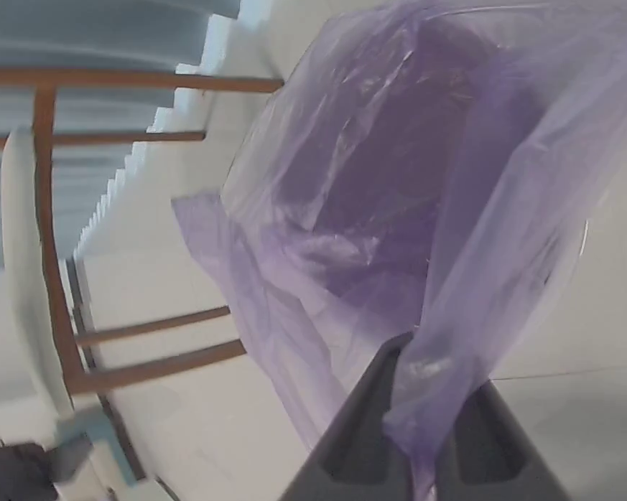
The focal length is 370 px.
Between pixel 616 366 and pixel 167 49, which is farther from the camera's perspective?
pixel 167 49

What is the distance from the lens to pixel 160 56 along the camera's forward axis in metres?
0.709

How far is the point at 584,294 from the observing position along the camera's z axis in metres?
0.330

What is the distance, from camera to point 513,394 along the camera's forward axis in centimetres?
42.8

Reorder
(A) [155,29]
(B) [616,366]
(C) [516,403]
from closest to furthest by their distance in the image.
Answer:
(B) [616,366]
(C) [516,403]
(A) [155,29]

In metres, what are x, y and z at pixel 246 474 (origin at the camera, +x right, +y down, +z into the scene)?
(-0.243, 0.717, 1.192)

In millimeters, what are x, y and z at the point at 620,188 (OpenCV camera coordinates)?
(291, -45, 275)

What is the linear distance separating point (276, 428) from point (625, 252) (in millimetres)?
857

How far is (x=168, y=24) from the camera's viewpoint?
2.166 ft

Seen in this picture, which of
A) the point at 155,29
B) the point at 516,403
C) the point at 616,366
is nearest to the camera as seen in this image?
the point at 616,366

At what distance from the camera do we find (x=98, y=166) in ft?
4.639

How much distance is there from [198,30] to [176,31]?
0.050 m

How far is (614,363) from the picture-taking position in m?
0.322

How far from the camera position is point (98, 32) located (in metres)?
0.607

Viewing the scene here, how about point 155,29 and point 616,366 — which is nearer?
point 616,366

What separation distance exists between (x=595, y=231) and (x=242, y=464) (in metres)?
1.241

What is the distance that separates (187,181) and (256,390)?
0.539 m

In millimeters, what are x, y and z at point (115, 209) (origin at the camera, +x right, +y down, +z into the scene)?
(-903, -145, 1680)

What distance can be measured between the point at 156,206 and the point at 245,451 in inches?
30.79

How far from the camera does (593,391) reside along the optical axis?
0.347m

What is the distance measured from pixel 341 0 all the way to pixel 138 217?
3.821 feet

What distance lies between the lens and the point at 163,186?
3.721 feet

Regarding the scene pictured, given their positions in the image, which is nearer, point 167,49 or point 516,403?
point 516,403
